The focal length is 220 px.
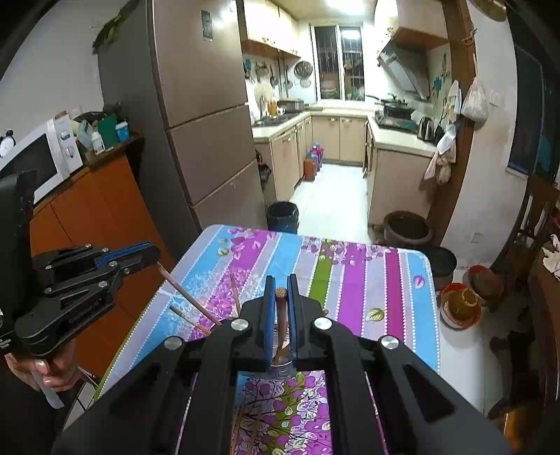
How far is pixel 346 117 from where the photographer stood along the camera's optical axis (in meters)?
2.519

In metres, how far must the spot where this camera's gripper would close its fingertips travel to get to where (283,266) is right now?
0.485

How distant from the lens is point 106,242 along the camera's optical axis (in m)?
0.703

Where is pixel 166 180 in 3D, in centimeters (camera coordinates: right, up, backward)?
(-52.5, 23.0, -85.8)

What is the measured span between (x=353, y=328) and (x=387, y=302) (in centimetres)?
11.6

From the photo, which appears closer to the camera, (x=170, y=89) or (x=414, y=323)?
(x=414, y=323)

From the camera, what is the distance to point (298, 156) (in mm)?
2316

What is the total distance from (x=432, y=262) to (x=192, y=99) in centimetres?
167.5

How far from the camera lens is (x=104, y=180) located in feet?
2.130

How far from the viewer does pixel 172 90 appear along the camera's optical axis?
605mm

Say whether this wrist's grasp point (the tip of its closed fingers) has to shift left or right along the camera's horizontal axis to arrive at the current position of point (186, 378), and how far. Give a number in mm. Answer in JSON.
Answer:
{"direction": "left", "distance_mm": 36}

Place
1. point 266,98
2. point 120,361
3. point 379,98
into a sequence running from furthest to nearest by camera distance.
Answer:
point 266,98
point 379,98
point 120,361

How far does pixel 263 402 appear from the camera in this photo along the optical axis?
325mm

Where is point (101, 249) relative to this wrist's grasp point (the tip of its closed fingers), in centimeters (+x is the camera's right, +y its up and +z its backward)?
(-16.4, 2.0, -1.4)

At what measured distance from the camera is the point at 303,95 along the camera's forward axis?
2.838 meters

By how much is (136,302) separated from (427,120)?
2344 mm

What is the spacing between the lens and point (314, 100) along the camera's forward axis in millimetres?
2858

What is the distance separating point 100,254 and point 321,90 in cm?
360.9

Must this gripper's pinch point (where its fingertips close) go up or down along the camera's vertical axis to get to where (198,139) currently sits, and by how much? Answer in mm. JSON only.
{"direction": "up", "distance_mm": 431}

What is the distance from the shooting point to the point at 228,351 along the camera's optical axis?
6.3 cm

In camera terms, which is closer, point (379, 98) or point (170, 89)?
point (170, 89)

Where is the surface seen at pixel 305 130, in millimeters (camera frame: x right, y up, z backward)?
(297, 1255, -2456)

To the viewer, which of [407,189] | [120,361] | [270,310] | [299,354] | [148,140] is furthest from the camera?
[407,189]

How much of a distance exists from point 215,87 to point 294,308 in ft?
3.409

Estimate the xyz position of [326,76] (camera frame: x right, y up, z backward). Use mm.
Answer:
(707, 2416, -2670)

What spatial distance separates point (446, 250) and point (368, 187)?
3.525 feet

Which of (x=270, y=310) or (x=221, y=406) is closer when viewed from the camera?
(x=221, y=406)
